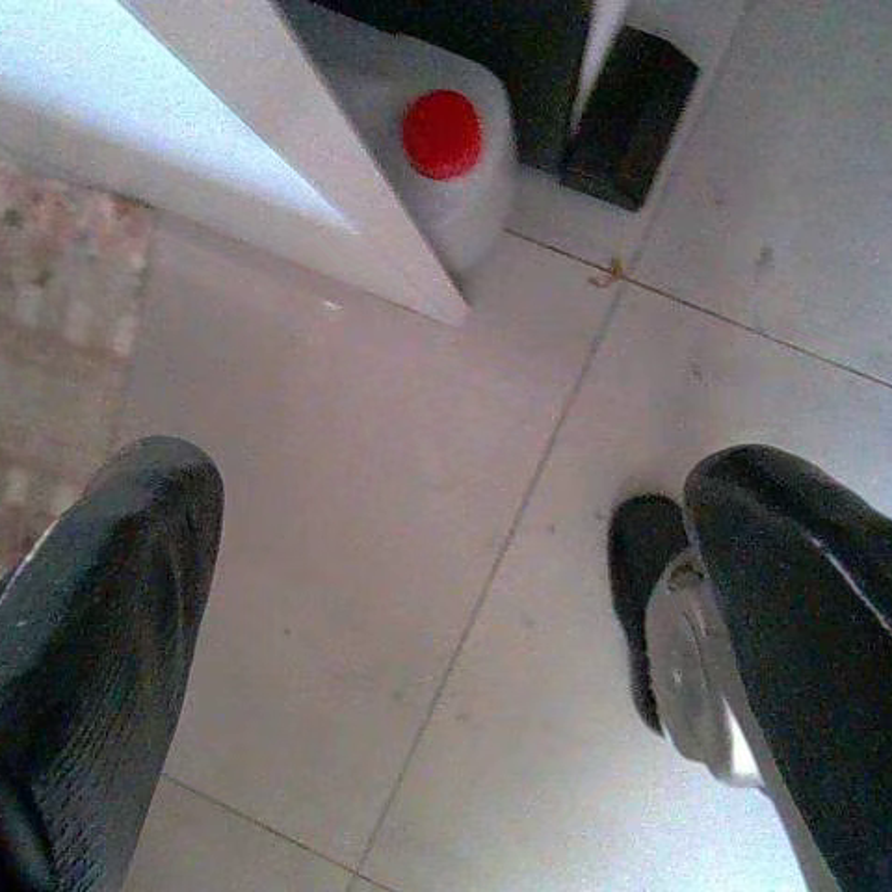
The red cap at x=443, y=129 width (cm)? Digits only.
3.9

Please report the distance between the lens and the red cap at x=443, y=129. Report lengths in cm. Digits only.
38.2

